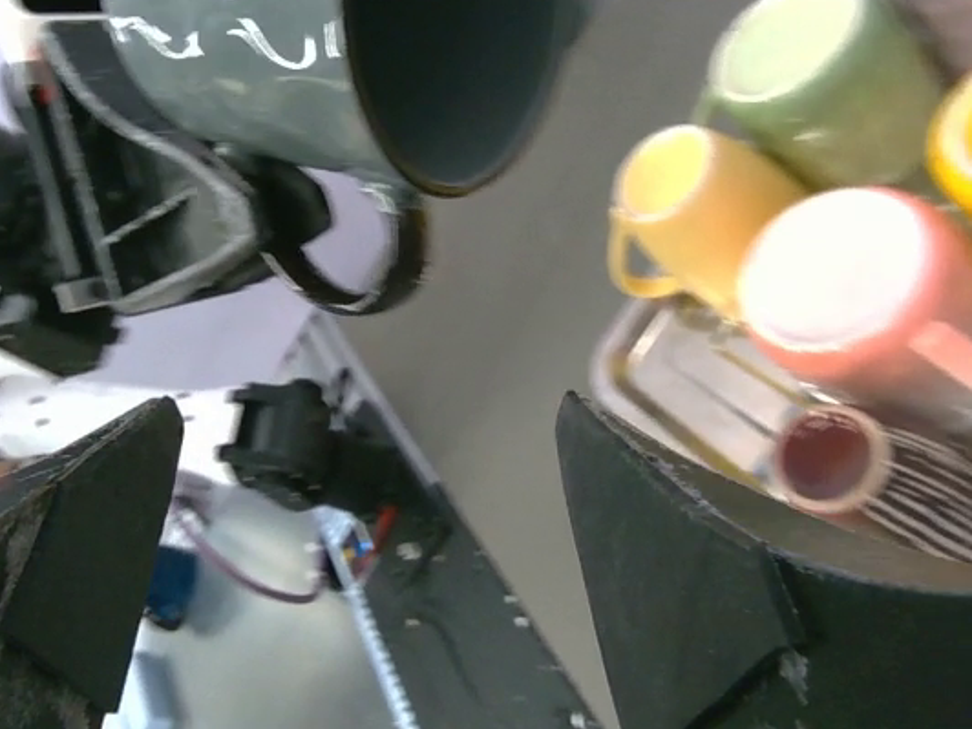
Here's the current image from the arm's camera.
If the two objects switched spots, which would shift right in the camera's view, the pink mug at x=855, y=280 or the handle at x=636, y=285?
=> The handle
On which side of the pink mug at x=855, y=280, left or right as the camera sees it, should a brace go so it doesn't tip when the gripper pulls it sideways?
=> Left
Of left or right, which half of the picture contains the handle?
=> Right
If someone wants the gripper to back off from the yellow mug at x=698, y=194, which way, left or right, should they move it in the camera's view?
=> Left
Suppose the yellow mug at x=698, y=194 is slid to the right in the camera's view while the gripper stays still. Relative to the gripper, is the yellow mug at x=698, y=194 moving toward it or away from it?
=> Away from it
